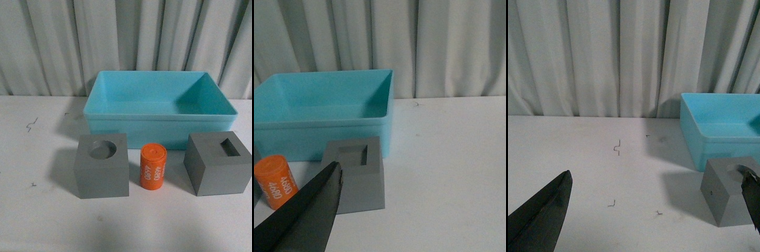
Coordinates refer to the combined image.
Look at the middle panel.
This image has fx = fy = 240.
[request] How far away from the viewer does the slot block at pixel <357, 173> sit?
Options: 16.7cm | 34.9cm
[reply] 34.9cm
[request] In the gripper's own coordinates, how far up or down is the slot block at pixel <357, 173> from its approach axis?
Options: 18.6cm up | 18.6cm down
[reply] 18.6cm down
[request] Check: the slot block at pixel <357, 173> lies to the left of the end effector?
Options: No | Yes
[reply] Yes
